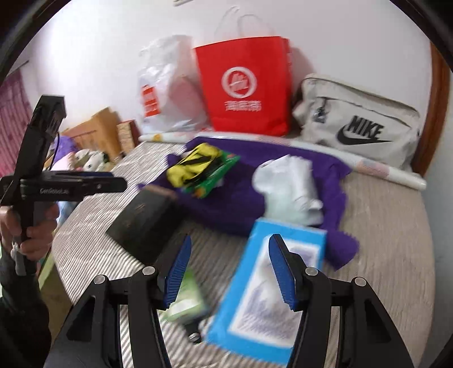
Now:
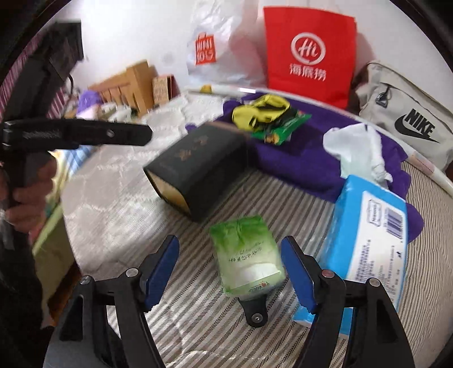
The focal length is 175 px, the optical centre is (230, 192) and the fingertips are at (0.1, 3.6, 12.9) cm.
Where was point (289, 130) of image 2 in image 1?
[216, 179]
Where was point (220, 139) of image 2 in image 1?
[153, 204]
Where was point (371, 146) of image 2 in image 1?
[292, 180]
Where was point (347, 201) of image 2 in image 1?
[248, 249]
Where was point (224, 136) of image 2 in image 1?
[156, 200]
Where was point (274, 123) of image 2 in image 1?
[202, 176]
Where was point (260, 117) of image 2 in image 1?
[187, 175]
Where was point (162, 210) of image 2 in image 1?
[126, 261]
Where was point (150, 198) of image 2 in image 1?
[117, 252]
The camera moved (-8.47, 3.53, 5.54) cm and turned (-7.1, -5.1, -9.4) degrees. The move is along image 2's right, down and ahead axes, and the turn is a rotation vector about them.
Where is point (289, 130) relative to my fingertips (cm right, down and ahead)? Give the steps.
In image 1: (216, 179)
Lens distortion: too large to triangulate
Estimated depth ≈ 24.6 cm
Right of the camera ≈ 9.1 cm
Down from the camera ≈ -9.5 cm
From the fingertips = (right, down, depth) - fingertips = (9.1, -9.5, 24.6) - (0.1, 3.6, 12.9) = (9.0, -13.1, 11.7) cm
If I closed now, would that point be between the fingertips? no
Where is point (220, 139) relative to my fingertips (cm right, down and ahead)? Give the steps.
In image 1: (153, 204)
Lens distortion: too large to triangulate
Estimated depth ≈ 20.7 cm
Right of the camera ≈ -1.2 cm
Down from the camera ≈ -6.5 cm
From the fingertips = (right, down, depth) - fingertips = (-1.2, -6.5, 20.7) - (0.1, 3.6, 12.9) = (-1.3, -10.1, 7.8) cm
If I closed now, would that point be between the fingertips? no
